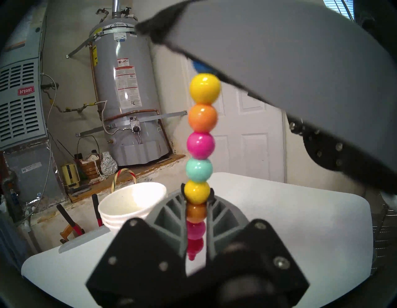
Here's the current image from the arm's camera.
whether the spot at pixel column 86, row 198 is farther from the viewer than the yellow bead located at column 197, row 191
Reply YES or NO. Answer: YES
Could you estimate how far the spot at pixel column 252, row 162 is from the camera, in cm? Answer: 127.8 cm
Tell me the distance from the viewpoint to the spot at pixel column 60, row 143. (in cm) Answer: 132.7 cm
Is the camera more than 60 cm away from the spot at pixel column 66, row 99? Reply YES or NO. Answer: YES
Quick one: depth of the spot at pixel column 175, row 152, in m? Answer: 1.819 m
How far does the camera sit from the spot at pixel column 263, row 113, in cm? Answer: 111.5 cm
